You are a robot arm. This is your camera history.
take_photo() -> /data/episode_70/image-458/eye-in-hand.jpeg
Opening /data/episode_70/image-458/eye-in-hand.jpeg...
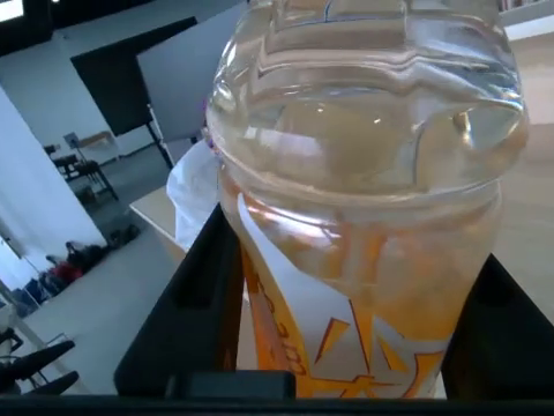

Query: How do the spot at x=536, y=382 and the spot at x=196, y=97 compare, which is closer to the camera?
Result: The spot at x=536, y=382
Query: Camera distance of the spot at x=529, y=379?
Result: 6.3 cm
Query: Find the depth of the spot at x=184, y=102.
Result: 118.4 cm
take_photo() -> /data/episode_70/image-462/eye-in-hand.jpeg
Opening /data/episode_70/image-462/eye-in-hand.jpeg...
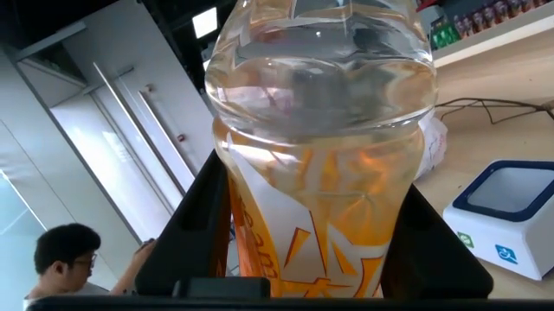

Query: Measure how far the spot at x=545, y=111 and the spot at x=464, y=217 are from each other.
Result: 41.3 cm
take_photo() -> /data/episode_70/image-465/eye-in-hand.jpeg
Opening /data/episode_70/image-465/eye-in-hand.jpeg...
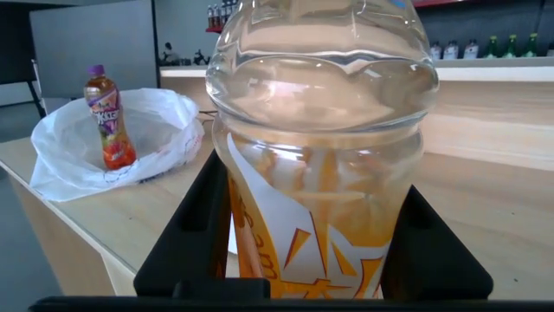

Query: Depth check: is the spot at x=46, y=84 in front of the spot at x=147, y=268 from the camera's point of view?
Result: No
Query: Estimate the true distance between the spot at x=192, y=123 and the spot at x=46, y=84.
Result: 86.8 cm
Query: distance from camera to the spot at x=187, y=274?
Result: 6.7 cm
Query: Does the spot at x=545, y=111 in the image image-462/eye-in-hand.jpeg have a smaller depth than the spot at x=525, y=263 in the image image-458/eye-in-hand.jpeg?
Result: No
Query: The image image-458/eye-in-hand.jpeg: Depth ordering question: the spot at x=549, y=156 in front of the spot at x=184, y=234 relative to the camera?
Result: Yes
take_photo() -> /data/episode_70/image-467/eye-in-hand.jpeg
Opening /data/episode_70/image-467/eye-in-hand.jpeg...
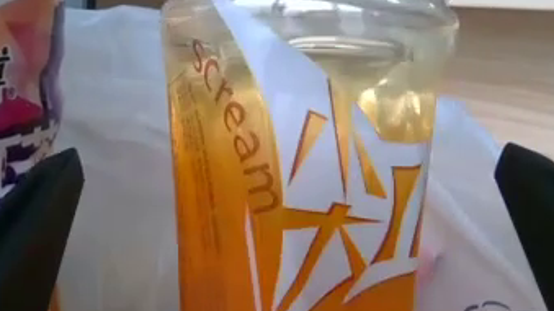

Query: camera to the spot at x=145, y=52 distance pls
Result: 23.1 cm
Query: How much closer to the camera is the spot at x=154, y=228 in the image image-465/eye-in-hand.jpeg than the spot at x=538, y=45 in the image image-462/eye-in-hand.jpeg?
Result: 12.7 cm
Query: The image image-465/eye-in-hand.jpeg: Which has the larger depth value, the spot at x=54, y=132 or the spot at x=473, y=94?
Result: The spot at x=54, y=132
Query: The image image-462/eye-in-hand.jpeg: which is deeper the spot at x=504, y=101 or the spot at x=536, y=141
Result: The spot at x=504, y=101
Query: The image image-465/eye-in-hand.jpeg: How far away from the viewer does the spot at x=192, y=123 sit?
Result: 61.3 cm
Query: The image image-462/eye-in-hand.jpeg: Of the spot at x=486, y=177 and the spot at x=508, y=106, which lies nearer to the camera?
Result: The spot at x=486, y=177
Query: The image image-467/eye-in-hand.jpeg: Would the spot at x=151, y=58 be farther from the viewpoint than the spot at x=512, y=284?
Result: Yes
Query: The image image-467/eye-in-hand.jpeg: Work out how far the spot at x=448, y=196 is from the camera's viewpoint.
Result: 20.5 cm
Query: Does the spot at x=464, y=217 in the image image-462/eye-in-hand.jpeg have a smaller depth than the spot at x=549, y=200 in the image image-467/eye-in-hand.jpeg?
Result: No
